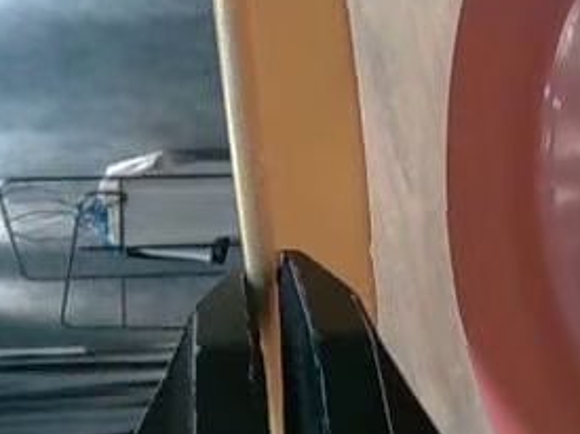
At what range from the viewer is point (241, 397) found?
78 millimetres

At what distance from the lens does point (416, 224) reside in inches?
15.02

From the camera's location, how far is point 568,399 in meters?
0.24

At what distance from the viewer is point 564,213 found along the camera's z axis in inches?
9.56

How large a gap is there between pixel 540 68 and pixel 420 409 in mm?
189

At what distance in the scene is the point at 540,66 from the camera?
0.25 meters

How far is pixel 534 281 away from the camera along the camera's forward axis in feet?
0.83

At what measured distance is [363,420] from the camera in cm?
7.6

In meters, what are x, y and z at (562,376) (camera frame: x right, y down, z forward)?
(0.073, 0.043, 0.241)

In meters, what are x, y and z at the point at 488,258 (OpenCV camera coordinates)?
(0.060, 0.012, 0.269)

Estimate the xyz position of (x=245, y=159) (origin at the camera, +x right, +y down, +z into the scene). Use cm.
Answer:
(-0.5, -0.7, 10.0)

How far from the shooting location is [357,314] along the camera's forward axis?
0.288 feet

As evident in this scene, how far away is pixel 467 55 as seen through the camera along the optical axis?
26.6 cm
